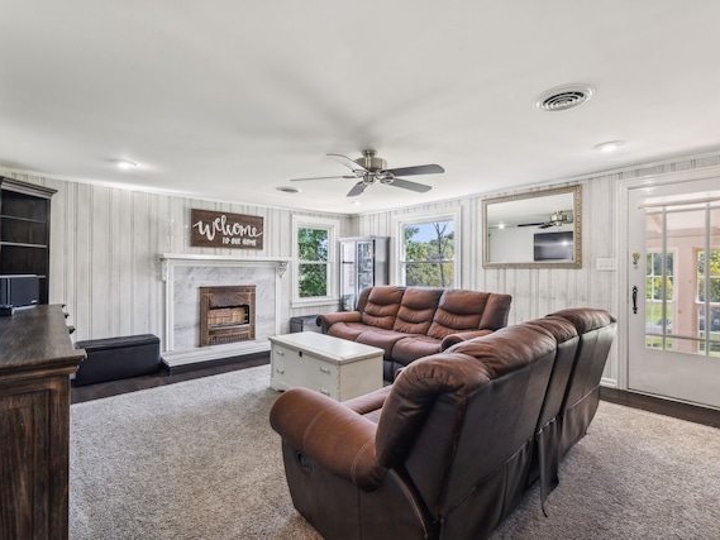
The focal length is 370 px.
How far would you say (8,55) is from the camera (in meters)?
1.75

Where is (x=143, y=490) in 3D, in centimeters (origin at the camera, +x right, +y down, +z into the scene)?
(-119, 121, 206)

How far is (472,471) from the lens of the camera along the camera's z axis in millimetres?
1315

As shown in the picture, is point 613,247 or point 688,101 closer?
point 688,101

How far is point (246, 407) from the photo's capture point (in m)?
3.24

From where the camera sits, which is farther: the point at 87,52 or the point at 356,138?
the point at 356,138

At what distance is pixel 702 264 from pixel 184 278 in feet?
18.7

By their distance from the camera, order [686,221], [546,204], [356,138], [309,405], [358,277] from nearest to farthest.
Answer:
[309,405]
[356,138]
[686,221]
[546,204]
[358,277]

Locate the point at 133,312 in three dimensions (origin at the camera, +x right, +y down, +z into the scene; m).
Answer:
(-2.82, 0.54, 4.66)

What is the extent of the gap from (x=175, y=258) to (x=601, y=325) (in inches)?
184

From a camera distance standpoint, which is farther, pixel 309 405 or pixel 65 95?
pixel 65 95

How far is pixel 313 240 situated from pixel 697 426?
5372mm

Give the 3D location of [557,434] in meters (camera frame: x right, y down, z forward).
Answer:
(1.11, 0.93, 2.06)

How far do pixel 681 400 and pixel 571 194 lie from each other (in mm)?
2238

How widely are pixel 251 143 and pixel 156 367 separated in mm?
2970

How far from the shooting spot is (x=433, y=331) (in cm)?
411

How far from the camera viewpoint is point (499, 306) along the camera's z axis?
3811mm

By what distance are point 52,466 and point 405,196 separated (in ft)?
15.0

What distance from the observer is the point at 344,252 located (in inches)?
262

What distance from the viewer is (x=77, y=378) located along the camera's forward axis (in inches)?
153

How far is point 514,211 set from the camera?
4480 mm

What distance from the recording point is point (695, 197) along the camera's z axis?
325 cm

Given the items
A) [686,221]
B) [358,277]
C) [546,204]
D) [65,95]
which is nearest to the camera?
[65,95]
